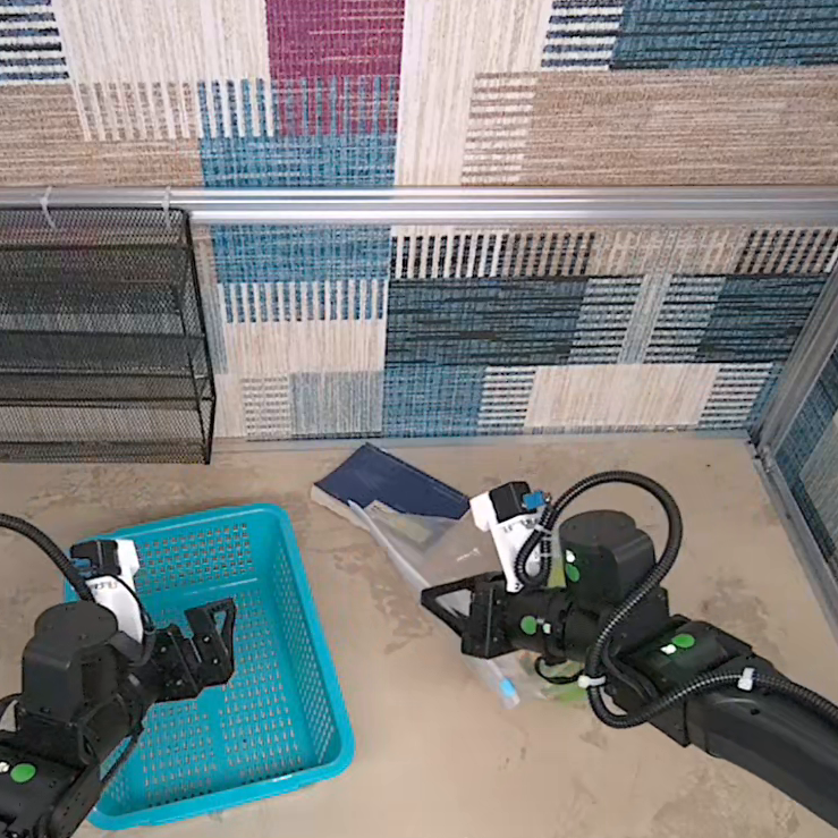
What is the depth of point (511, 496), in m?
0.732
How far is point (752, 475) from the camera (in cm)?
119.3
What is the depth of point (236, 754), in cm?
94.1
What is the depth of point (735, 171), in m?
0.961
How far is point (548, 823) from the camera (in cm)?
88.9
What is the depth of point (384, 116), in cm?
90.2
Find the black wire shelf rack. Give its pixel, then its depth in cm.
(34, 336), 112.0 cm
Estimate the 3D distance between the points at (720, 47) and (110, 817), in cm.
94.6
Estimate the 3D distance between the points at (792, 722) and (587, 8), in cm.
67.8
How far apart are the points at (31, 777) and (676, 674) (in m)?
0.442
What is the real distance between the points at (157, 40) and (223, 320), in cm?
34.9
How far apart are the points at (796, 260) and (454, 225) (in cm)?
42.7
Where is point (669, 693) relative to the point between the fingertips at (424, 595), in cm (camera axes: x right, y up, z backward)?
14.6, -5.1, 21.2
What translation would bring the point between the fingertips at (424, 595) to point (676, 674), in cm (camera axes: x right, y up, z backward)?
14.9, -3.7, 21.7
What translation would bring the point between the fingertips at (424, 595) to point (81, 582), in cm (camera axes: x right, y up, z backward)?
-28.4, 2.2, 14.3
